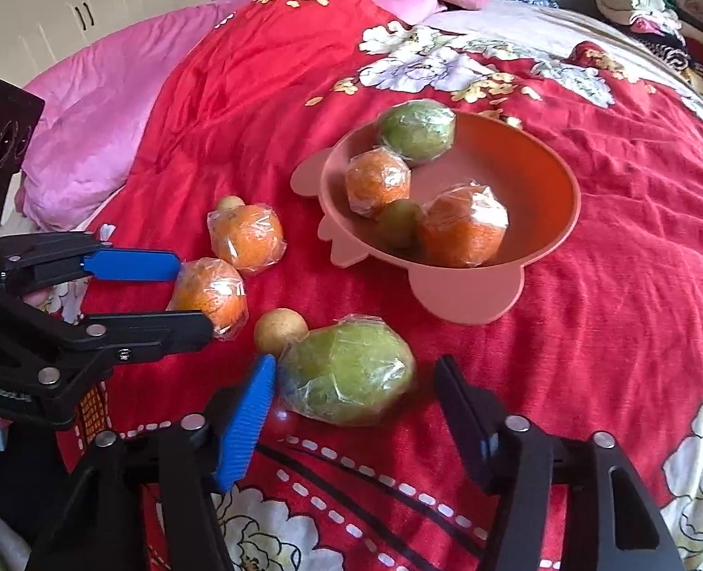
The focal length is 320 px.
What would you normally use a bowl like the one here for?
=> Holding or serving food
How far into the scene is the point located at (281, 419), counting from the camera? Measure in centimetres. Leave out the unit.
=> 12.1
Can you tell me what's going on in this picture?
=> Black gripper arms with blue pads reach toward plastic-wrapped fruit on a red floral cloth, with more fruit sitting in a bowl nearby.
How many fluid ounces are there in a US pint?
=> There are 16 US fluid ounces in a US pint.
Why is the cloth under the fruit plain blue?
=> It isn't plain blue; the cloth is red with a floral pattern.
